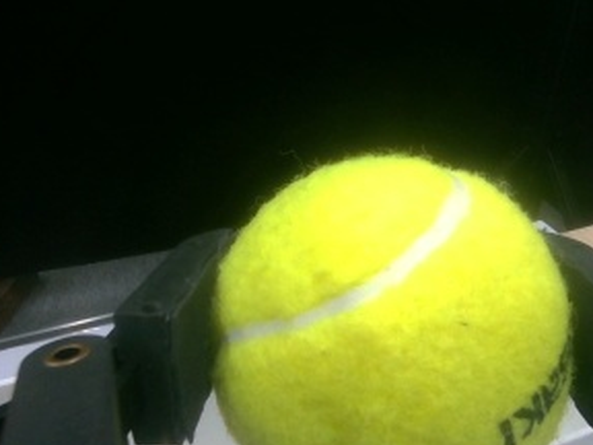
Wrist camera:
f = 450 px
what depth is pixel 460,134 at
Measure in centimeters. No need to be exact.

119 cm

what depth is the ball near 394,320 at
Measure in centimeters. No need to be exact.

6 cm

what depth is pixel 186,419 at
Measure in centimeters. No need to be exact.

8 cm

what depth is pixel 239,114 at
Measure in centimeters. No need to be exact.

101 cm

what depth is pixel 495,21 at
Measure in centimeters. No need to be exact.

102 cm

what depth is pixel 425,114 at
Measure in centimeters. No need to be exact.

113 cm

